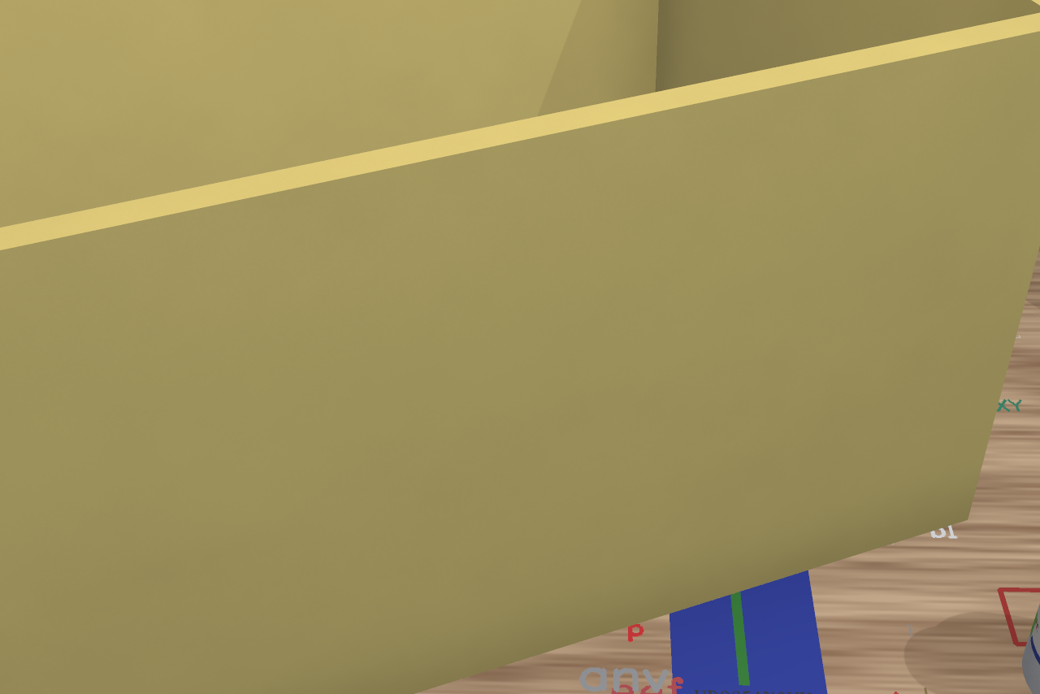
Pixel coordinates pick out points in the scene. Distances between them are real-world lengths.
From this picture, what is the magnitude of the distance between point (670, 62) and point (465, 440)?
0.339 metres

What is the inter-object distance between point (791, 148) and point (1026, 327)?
300 mm

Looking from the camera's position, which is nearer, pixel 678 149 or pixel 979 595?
pixel 678 149

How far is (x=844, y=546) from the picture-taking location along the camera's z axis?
20.46 inches

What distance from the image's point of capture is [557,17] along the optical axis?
66.7 centimetres

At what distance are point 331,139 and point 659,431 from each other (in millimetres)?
295

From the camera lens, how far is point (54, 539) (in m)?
0.380

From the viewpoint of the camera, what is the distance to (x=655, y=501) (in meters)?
0.463

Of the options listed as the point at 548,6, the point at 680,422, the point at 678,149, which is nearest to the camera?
the point at 678,149

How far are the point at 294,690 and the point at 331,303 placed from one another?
0.162 metres

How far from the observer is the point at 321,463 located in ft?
1.307

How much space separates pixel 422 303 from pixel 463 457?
2.52 inches

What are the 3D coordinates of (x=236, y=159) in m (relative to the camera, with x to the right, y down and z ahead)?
(-0.141, -0.093, 0.652)

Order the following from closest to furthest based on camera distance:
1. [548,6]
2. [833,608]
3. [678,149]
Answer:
[678,149] → [833,608] → [548,6]

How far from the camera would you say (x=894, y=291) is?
1.447ft

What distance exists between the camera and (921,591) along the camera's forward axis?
0.510 metres

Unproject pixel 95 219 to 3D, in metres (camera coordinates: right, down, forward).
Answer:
(-0.107, -0.032, 0.331)

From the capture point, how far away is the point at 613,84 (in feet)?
2.305

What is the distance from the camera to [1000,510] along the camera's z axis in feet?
1.778

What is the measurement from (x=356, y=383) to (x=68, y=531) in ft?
0.305

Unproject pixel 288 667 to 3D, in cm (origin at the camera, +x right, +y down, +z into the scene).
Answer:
(-7.9, 10.9, 44.8)

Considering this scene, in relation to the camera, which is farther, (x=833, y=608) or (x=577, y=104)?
(x=577, y=104)

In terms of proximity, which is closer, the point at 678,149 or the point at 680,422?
the point at 678,149
